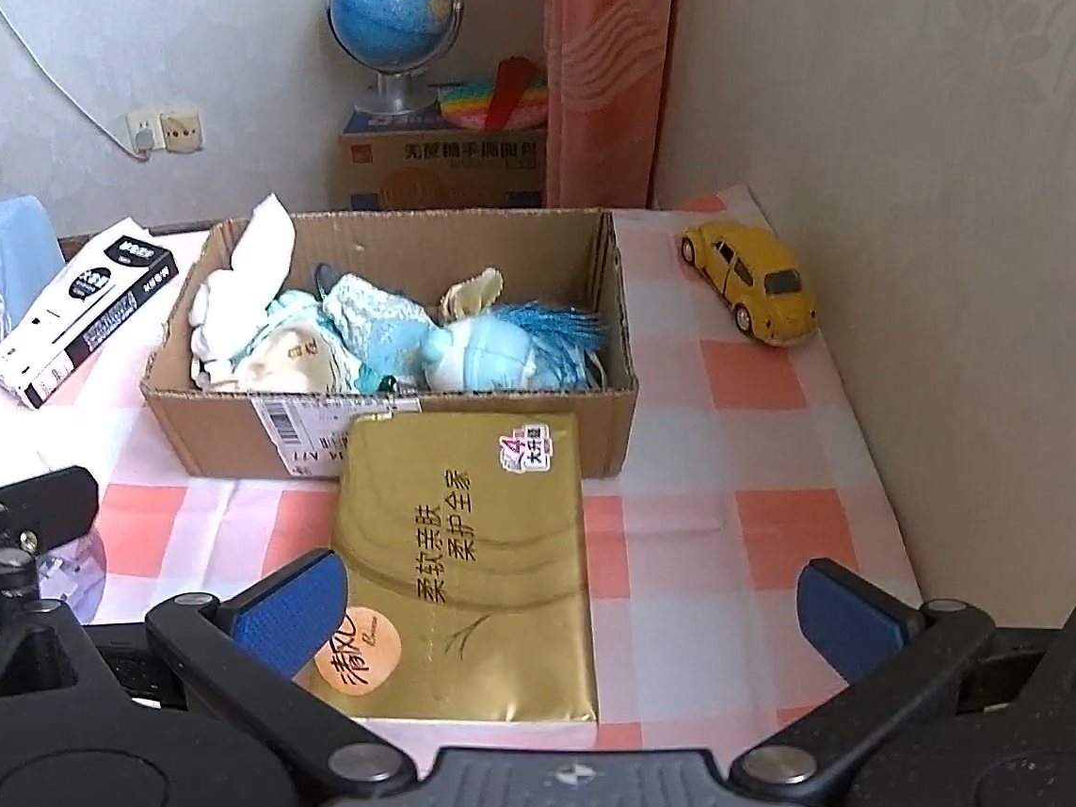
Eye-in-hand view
Is the light blue plush toy at (481, 350) or the gold tissue pack at (467, 562) the nearer one?
gold tissue pack
How wide do my fingers need to spread to hold the yellow toy car at (749, 282)? In cm, please.
5.2
What is the direct line distance between the white sock at (246, 280) and the gold tissue pack at (467, 562)? In cm, please.
18.8
Find the depth of the cardboard box at (221, 424). In cm, please.
29.0
what is distance of the yellow toy car at (749, 282) to the camera
In cm, please.
40.9
